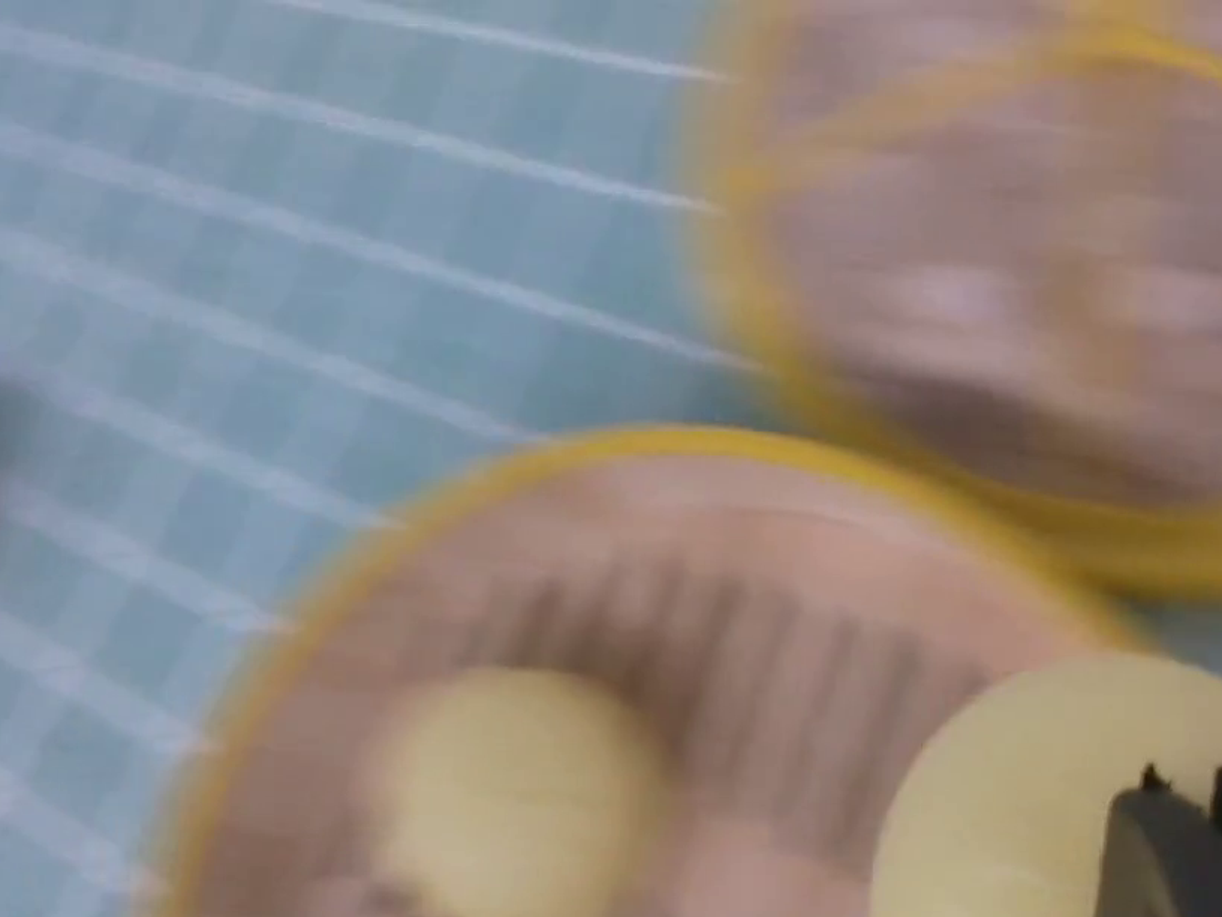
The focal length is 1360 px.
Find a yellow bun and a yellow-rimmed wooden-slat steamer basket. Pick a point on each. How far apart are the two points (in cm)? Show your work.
Yellow bun: at (523, 796), depth ≈ 26.2 cm
Yellow-rimmed wooden-slat steamer basket: at (1143, 249), depth ≈ 28.7 cm
Gap in the image plane ≈ 17.0 cm
Depth gap = 28.7 − 26.2 = 2.5 cm
Total distance = √(gap in the image plane² + depth gap²) = √(17.0² + 2.5²) = 17.2 cm
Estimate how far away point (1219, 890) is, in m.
0.088
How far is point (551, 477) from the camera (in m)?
0.282
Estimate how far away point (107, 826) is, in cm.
37.5
